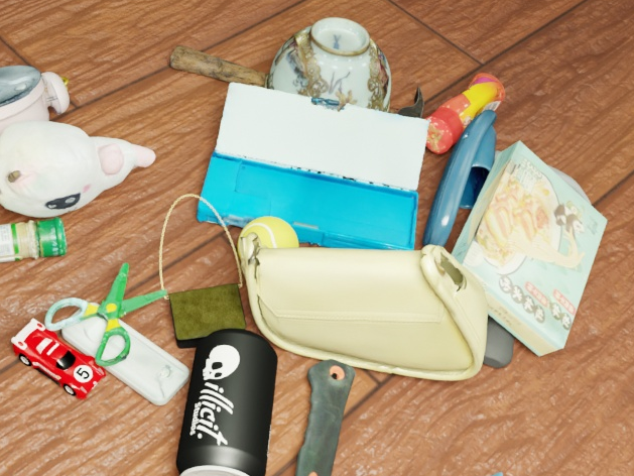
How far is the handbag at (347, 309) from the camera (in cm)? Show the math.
Edge pixels: (248, 306), (487, 314)
Real span ≈ 23.3 cm
Apparent span = √((487 - 248)² + (314 - 306)²) = 239 px
Focal length ≈ 920 px
Distance = focal length × real span / apparent span = 920 × 23.3 / 239 = 89.7 cm
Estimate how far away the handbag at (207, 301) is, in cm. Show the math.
Edge pixels: (176, 199), (217, 331)
Real span ≈ 14.5 cm
Apparent span = √((217 - 176)² + (331 - 199)²) = 138 px
Distance = focal length × real span / apparent span = 920 × 14.5 / 138 = 96.7 cm
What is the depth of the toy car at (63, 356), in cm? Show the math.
Edge pixels: (17, 333), (96, 385)
Real span ≈ 9.1 cm
Apparent span = √((96 - 17)² + (385 - 333)²) = 95 px
Distance = focal length × real span / apparent span = 920 × 9.1 / 95 = 88.1 cm
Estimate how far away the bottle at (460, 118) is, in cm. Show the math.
Edge pixels: (426, 147), (500, 82)
Real span ≈ 12.4 cm
Apparent span = √((500 - 426)² + (147 - 82)²) = 98 px
Distance = focal length × real span / apparent span = 920 × 12.4 / 98 = 116.4 cm
